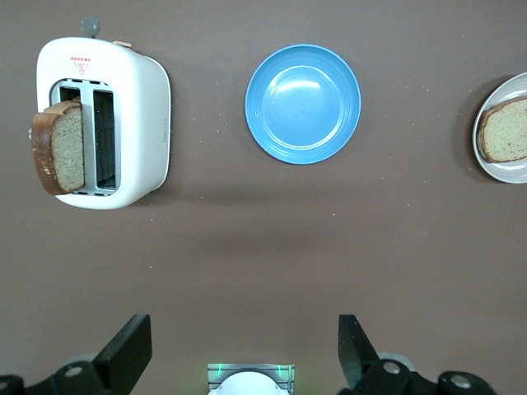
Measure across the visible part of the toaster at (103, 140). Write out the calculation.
Physical span ≈ 21.7 cm
Opposite edges: (103, 40), (103, 208)
Span in the image = 208 - 40 = 168 px
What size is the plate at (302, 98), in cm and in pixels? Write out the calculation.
Physical span ≈ 19.8 cm
Opposite edges: (303, 44), (303, 164)
Span in the image = 164 - 44 = 120 px
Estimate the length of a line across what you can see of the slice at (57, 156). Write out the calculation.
Physical span ≈ 10.5 cm
Opposite edges: (55, 104), (59, 194)
Span in the image = √((59 - 55)² + (194 - 104)²) = 90 px
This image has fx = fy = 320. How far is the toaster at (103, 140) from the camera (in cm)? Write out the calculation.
Distance = focal length × physical span / span in the image = 320 × 21.7 / 168 = 41.3 cm
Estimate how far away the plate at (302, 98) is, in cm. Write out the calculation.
Distance = focal length × physical span / span in the image = 320 × 19.8 / 120 = 52.8 cm
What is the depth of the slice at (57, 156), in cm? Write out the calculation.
Distance = focal length × physical span / span in the image = 320 × 10.5 / 90 = 37.3 cm
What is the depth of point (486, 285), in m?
0.67
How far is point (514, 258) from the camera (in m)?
0.66
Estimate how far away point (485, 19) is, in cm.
53.9
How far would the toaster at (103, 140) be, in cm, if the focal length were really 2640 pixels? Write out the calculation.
Distance = focal length × physical span / span in the image = 2640 × 21.7 / 168 = 341.0 cm
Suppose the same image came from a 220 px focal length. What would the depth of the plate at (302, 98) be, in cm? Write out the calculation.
Distance = focal length × physical span / span in the image = 220 × 19.8 / 120 = 36.3 cm
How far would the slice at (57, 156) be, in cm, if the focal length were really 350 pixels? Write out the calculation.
Distance = focal length × physical span / span in the image = 350 × 10.5 / 90 = 40.8 cm
